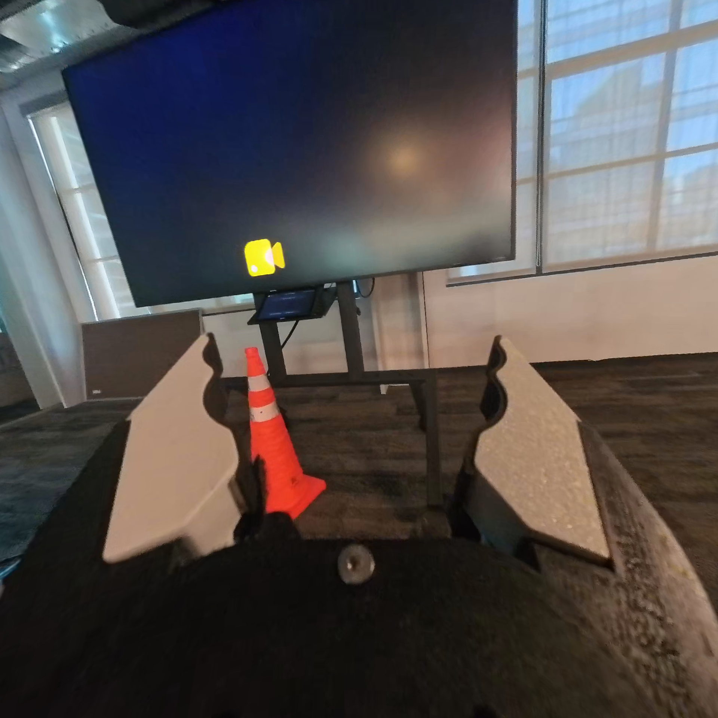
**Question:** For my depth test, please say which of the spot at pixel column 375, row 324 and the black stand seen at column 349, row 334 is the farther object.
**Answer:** The spot at pixel column 375, row 324.

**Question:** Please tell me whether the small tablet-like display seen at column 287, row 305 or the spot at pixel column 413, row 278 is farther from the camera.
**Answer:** The spot at pixel column 413, row 278.

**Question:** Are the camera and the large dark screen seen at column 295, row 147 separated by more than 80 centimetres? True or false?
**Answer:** True.

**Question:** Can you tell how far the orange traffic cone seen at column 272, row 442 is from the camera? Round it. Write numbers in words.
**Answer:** One hundred twenty-one centimetres.

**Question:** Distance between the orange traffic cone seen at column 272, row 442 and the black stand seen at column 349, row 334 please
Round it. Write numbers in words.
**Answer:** Fifty-five centimetres.

